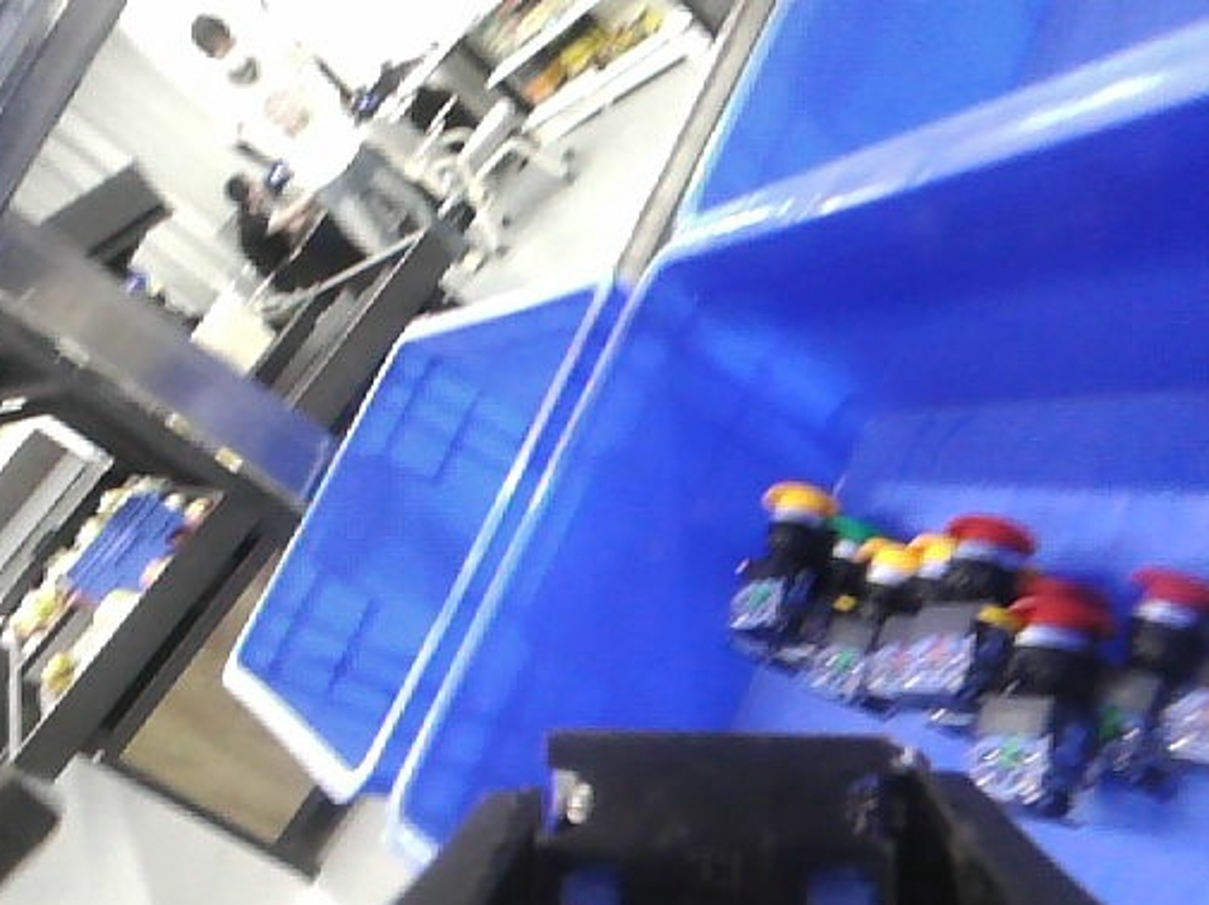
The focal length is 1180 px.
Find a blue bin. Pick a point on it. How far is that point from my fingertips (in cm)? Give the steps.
Where the fingertips would meet: at (734, 870), depth ≈ 11.7 cm
Blue bin: at (336, 659), depth ≈ 99.0 cm
Forward = object depth - fingertip depth = 99.0 - 11.7 = 87.3 cm
Right of the fingertips ≈ -31.1 cm
Down from the fingertips ≈ 6.2 cm
Total distance = √(forward² + right² + down²) = √(87.3² + (-31.1)² + 6.2²) = 92.9 cm
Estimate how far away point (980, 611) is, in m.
0.457
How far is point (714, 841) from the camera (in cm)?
10.3
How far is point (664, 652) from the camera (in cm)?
61.9
